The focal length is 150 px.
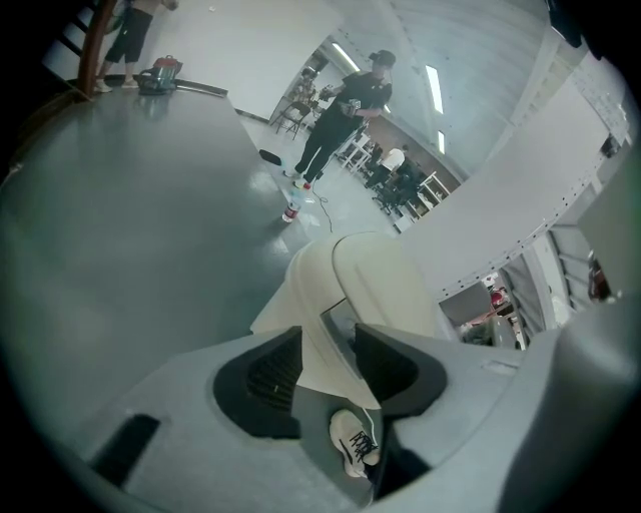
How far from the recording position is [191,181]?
0.536 metres

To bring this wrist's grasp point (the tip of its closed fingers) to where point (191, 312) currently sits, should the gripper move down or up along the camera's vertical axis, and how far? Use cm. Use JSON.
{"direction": "down", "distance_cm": 11.5}

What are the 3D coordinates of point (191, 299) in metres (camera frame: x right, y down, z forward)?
(-0.395, 0.135, 0.357)

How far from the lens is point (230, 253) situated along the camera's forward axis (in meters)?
0.508

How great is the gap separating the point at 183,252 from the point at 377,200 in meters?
4.264

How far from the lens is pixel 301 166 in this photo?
5.632 ft

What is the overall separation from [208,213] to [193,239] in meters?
0.144

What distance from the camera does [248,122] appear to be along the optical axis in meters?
2.170

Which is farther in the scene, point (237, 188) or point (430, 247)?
point (237, 188)

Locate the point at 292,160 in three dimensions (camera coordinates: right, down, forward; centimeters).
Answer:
(-49.8, -149.1, 216.9)

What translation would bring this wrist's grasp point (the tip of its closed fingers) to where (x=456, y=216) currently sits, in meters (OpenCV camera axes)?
(0.364, -0.158, 0.231)

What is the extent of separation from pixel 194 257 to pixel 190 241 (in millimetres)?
64

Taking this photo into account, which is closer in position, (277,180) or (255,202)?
(255,202)

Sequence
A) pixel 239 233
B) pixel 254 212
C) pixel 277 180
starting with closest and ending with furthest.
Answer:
pixel 239 233, pixel 254 212, pixel 277 180

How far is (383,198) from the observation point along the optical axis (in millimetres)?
4061

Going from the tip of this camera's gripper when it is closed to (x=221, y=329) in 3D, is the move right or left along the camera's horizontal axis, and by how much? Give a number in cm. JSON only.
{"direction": "left", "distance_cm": 30.9}

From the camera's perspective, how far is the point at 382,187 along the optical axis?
4.029m

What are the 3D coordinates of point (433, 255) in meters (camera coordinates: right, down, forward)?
(0.331, 0.006, 0.402)

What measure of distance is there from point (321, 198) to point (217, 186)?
1479mm

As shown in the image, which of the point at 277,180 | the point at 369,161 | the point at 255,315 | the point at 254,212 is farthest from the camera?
the point at 369,161

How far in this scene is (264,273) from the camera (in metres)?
0.553

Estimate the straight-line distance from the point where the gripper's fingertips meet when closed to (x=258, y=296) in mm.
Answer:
460

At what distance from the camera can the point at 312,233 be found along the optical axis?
138.8 cm

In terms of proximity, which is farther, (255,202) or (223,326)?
(255,202)

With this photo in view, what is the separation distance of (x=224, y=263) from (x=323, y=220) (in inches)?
50.78

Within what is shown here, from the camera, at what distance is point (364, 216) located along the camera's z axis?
2647 millimetres

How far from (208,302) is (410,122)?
577.5 centimetres
